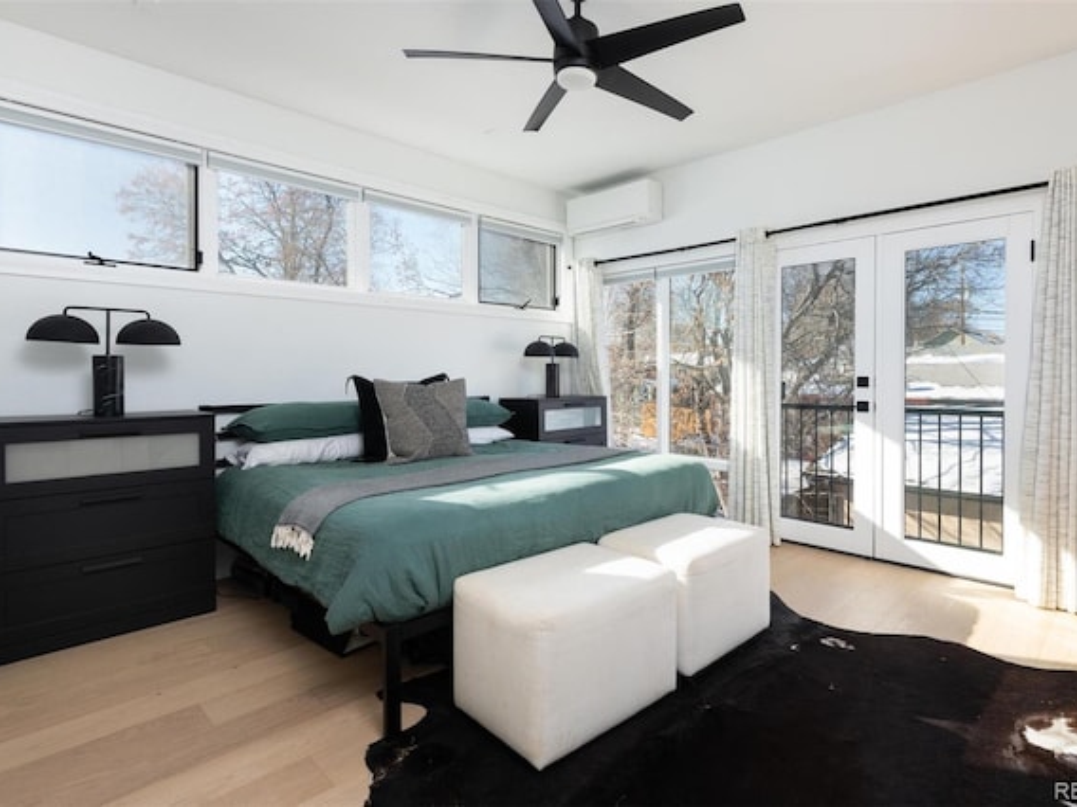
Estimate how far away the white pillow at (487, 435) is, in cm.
393.5
